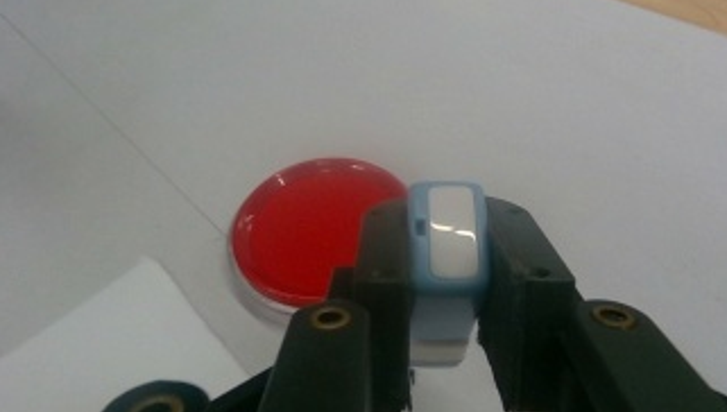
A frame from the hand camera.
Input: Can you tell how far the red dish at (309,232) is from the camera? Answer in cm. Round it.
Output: It's 20cm away.
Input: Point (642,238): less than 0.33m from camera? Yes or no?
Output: yes
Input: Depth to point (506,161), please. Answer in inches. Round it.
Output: 9in.
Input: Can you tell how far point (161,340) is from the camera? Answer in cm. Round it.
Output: 19cm.
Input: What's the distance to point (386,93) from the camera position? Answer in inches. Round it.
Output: Looks like 11in.
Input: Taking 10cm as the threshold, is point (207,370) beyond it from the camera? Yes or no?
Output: yes
